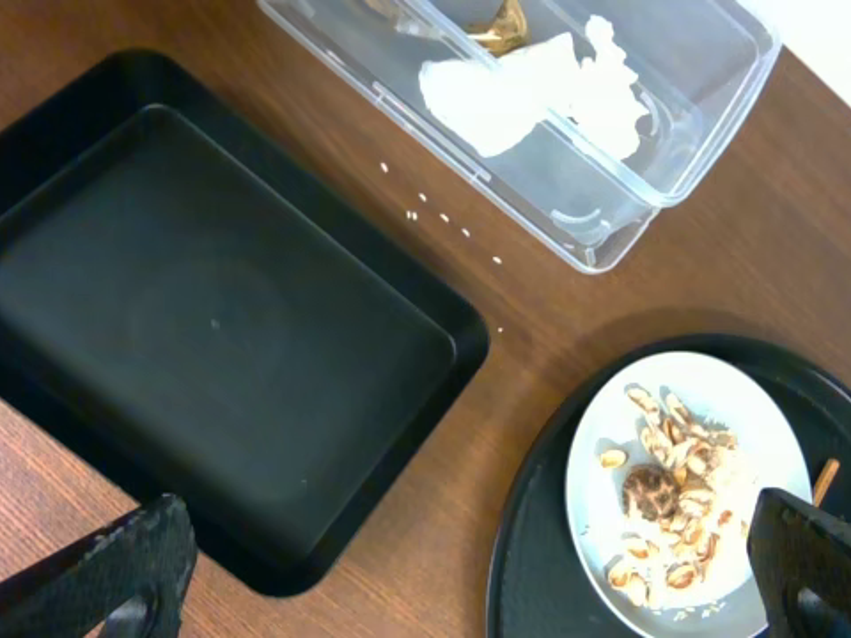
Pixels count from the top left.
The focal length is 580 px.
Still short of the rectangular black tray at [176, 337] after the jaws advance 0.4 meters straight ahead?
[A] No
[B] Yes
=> [A]
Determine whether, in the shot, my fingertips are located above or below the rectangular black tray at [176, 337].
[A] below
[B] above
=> [A]
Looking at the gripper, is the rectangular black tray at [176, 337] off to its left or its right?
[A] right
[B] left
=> [B]
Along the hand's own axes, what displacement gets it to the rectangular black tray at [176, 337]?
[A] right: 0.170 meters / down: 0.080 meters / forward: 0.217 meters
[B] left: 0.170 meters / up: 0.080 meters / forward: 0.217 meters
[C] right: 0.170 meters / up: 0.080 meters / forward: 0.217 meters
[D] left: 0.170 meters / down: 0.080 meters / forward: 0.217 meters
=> [D]
